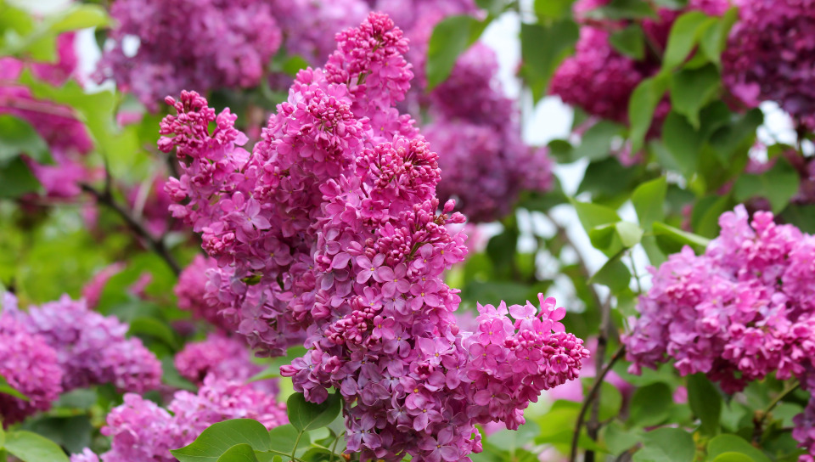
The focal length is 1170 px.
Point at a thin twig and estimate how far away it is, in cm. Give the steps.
Pixel: (132, 222)
Edge pixels: (81, 183), (180, 269)
Apparent span = √((180 - 81)² + (269 - 183)²) = 131 px
Real span ≈ 11.2 cm
Depth = focal length · real span / apparent span = 1170 · 11.2 / 131 = 100.0 cm
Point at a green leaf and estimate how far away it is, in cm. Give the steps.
Pixel: (546, 53)
Edge pixels: (532, 97), (560, 19)
Apparent span = √((560 - 532)² + (97 - 19)²) = 83 px
Real span ≈ 6.6 cm
Depth = focal length · real span / apparent span = 1170 · 6.6 / 83 = 93.0 cm
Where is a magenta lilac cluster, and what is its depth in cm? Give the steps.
Pixel: (481, 142)
Edge pixels: (461, 57), (502, 216)
Apparent span = √((502 - 461)² + (216 - 57)²) = 164 px
Real span ≈ 14.5 cm
Depth = focal length · real span / apparent span = 1170 · 14.5 / 164 = 103.4 cm
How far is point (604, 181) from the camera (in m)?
0.997
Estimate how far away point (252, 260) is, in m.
0.641
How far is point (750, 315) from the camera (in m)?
0.676
